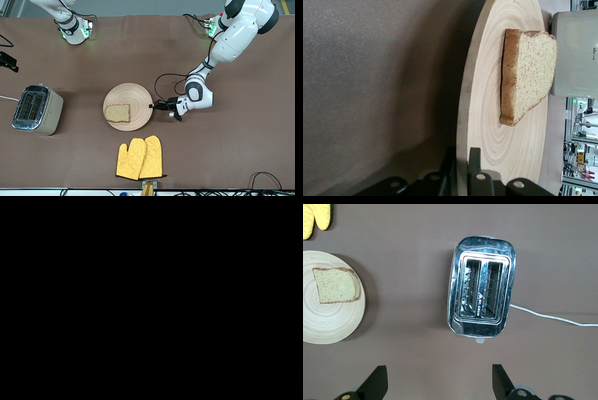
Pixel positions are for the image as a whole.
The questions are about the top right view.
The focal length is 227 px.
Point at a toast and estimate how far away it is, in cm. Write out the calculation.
Pixel: (525, 75)
Edges: (524, 113), (531, 31)
Span in the image = √((531 − 524)² + (113 − 31)²) = 82 px
Real span ≈ 10.8 cm
Depth = focal length × real span / span in the image = 227 × 10.8 / 82 = 29.9 cm
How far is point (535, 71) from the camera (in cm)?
31.1
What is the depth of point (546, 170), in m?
0.760
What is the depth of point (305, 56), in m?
0.097
